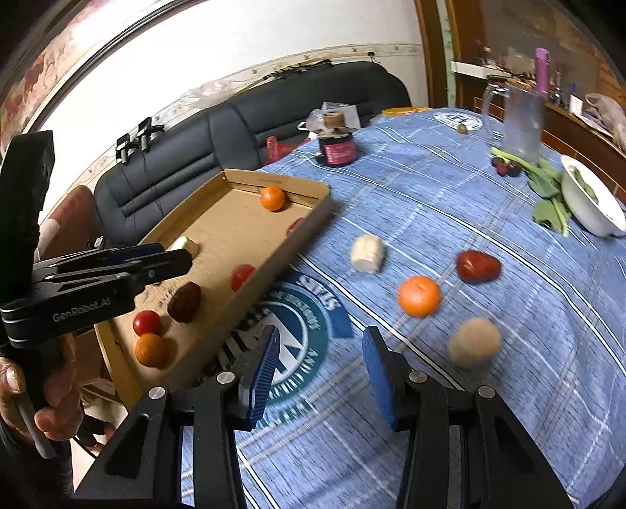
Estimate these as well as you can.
depth from camera for the surface at (x=188, y=398)
A. 6.6 centimeters
B. 0.9 centimeters
C. 1.7 centimeters
D. 3.4 centimeters
A
I'd like the distance from the camera to the surface at (x=350, y=455).
A. 2.4 centimeters
B. 4.2 centimeters
C. 12.6 centimeters
D. 7.2 centimeters
C
Would the surface at (x=513, y=169) be more than 20 centimeters from the camera in this shot?
A. No
B. Yes
B
Could you estimate how far the surface at (x=223, y=147) is from the camera?
A. 95.1 centimeters
B. 203.8 centimeters
C. 436.8 centimeters
D. 44.4 centimeters
A
